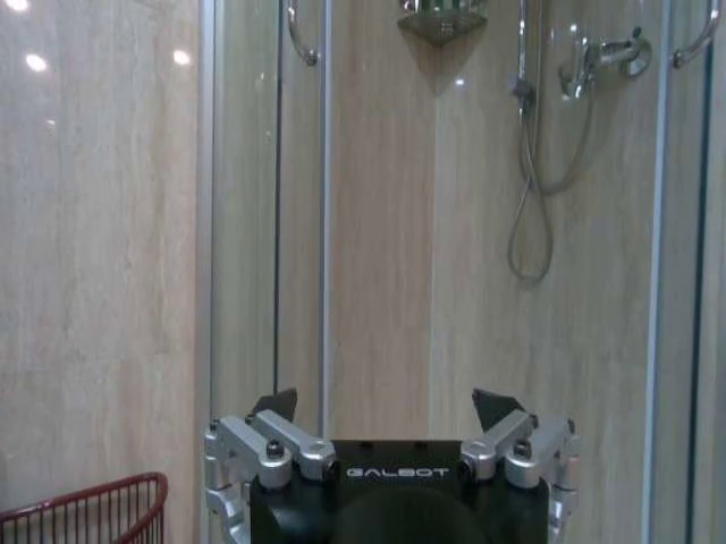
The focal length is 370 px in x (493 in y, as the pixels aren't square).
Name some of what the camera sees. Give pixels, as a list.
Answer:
- shower glass (268, 228)

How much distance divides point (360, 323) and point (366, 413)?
9.18 inches

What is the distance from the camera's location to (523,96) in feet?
3.68

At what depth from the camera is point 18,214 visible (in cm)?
70.8

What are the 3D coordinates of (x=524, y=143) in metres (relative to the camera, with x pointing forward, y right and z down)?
(1.144, 0.484, -0.307)

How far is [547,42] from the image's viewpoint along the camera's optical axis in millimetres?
1102

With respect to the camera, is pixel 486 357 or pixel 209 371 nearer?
pixel 209 371

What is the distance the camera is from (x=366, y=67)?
122.2 cm

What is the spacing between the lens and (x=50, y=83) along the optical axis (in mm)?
733

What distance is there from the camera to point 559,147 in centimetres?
107.2

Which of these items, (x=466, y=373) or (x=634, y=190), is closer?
(x=634, y=190)

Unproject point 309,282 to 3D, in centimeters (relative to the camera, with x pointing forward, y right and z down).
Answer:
(109.6, -17.3, 1.5)

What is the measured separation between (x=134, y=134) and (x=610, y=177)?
1168mm

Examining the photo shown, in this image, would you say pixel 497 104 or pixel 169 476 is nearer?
pixel 169 476

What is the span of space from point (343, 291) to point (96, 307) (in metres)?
0.64

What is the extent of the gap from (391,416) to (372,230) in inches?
19.76

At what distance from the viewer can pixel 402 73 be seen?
1319mm

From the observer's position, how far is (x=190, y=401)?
0.90 meters
